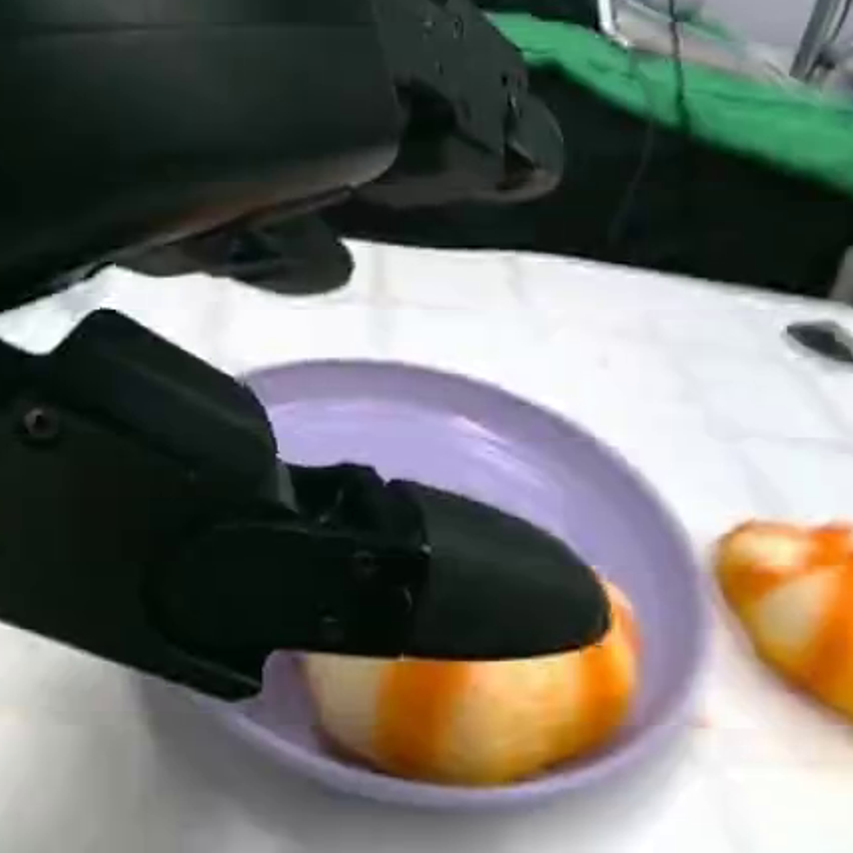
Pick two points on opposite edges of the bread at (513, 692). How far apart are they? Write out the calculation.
Physical size ≈ 9.0 cm
Opposite edges: (330, 740), (638, 661)
Size in the image = sqrt((638 - 330)^2 + (740 - 661)^2) = 318 px
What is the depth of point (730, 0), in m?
1.908
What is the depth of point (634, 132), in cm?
78.5
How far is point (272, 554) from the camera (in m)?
0.097
